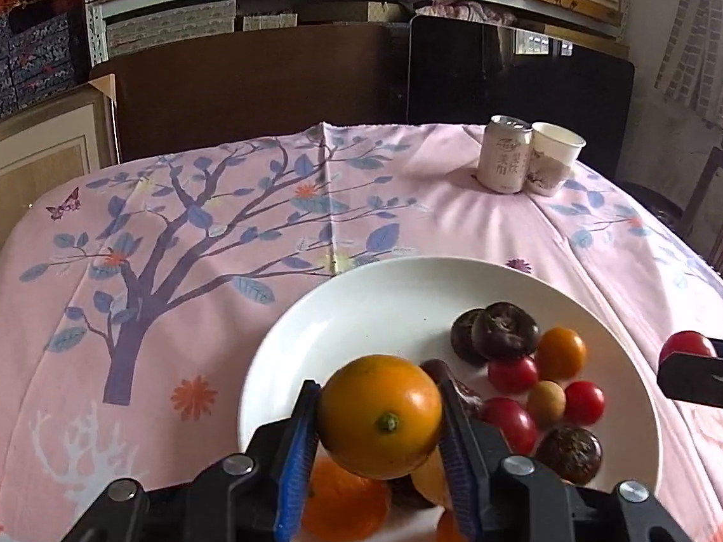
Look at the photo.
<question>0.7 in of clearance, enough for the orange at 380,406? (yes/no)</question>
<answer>No.</answer>
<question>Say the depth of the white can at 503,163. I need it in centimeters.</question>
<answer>Approx. 44.6 cm.</answer>
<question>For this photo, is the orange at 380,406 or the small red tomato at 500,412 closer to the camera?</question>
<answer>The orange.</answer>
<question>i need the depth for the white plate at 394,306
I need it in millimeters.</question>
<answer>Approx. 286 mm.</answer>
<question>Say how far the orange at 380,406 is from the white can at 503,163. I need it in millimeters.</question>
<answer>Approx. 429 mm.</answer>
